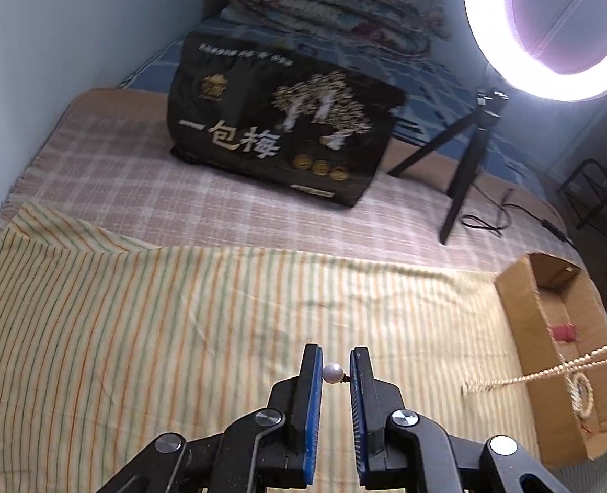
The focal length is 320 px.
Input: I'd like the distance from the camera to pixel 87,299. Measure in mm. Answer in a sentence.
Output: The depth is 216 mm.
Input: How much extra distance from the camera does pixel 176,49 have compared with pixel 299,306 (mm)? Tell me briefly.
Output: Looks like 336 mm.
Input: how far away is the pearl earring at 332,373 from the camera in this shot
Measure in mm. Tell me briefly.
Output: Estimated at 118 mm.
